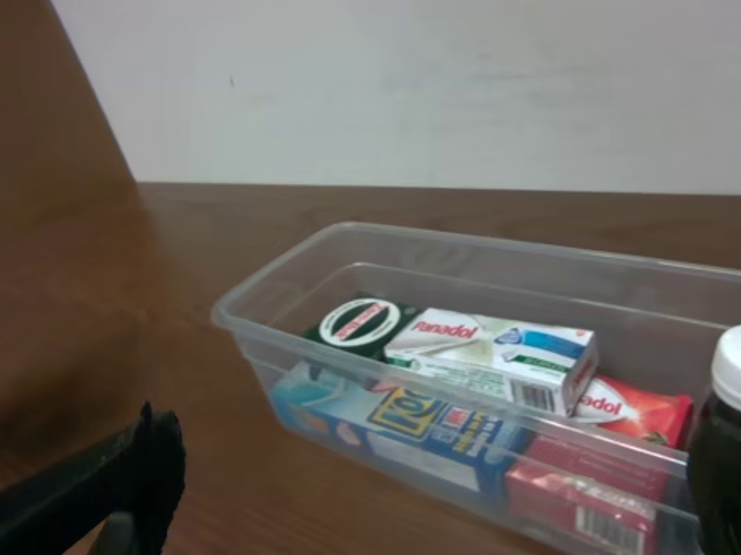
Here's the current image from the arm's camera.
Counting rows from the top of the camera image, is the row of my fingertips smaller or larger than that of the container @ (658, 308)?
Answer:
larger
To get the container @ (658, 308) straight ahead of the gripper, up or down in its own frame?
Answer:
down
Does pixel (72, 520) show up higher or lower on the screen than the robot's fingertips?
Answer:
lower
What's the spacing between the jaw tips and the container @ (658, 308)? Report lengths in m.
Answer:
0.230
